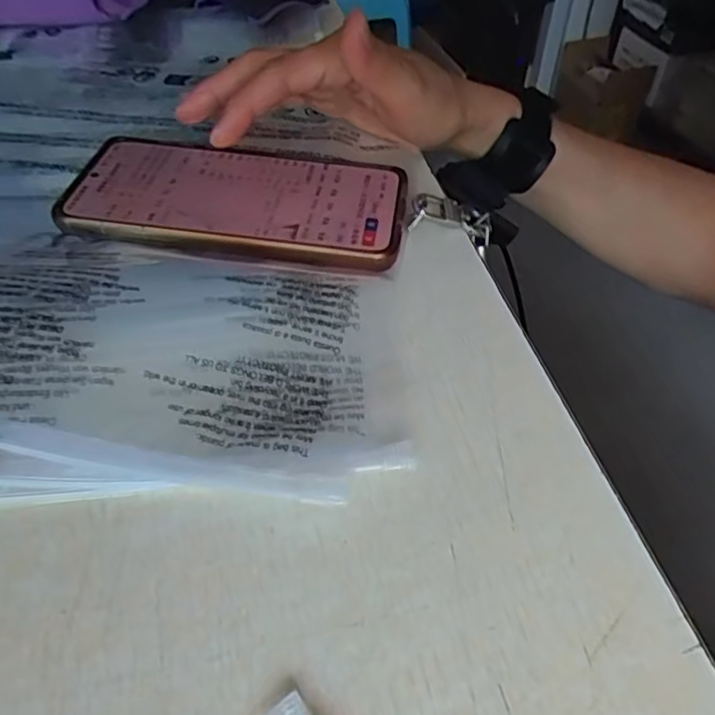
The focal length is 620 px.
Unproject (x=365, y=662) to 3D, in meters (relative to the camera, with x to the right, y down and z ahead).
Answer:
(0.002, 0.085, 0.175)

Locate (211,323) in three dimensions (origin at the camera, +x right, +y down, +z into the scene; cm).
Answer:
(-5.8, -1.4, 24.8)

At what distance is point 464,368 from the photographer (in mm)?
251

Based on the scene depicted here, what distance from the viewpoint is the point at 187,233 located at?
0.29 meters

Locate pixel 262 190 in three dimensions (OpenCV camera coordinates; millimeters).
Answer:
(-47, -82, 308)

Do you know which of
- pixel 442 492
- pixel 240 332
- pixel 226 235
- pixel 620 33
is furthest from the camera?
pixel 620 33

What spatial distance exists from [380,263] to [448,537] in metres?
0.13

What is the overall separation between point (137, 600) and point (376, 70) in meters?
0.23

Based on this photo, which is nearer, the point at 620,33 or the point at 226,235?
the point at 226,235

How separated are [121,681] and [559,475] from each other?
150 millimetres

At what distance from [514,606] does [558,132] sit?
0.27m

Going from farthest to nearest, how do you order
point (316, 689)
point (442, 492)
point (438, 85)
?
point (438, 85) > point (442, 492) > point (316, 689)

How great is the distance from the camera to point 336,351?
0.24 meters

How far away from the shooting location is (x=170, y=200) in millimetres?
299

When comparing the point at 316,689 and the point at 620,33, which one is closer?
the point at 316,689

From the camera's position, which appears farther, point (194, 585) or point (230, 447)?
point (230, 447)

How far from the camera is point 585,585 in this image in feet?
0.62

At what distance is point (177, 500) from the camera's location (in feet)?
0.69

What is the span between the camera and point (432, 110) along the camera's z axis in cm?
31.0

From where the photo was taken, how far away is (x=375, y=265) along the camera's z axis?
0.28 m

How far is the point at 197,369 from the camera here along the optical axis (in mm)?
229

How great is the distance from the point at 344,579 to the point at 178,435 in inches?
2.94

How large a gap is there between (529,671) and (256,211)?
21.9 centimetres
